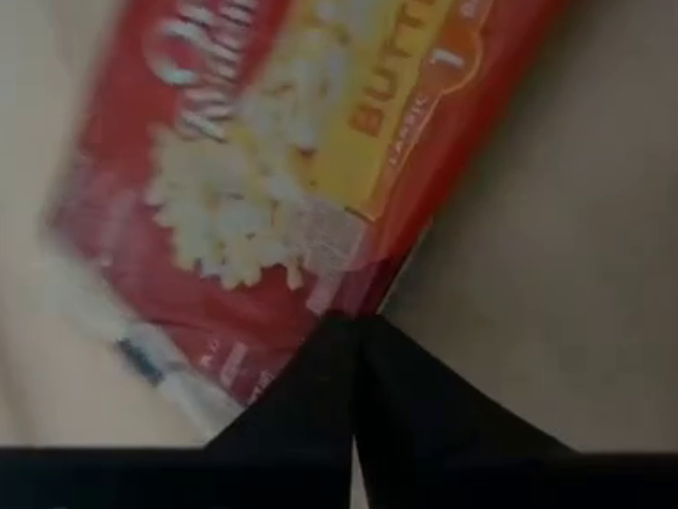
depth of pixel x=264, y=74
10.8 centimetres or so.

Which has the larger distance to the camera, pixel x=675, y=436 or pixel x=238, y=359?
Probably pixel x=238, y=359.

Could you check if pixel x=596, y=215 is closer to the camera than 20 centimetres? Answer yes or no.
Yes.

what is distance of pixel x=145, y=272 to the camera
12.5 centimetres.

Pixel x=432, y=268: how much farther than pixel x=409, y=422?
Around 4.6 centimetres deeper.

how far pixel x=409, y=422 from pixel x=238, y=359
5.7 centimetres

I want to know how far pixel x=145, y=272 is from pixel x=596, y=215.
Best guess: 9.0 centimetres.

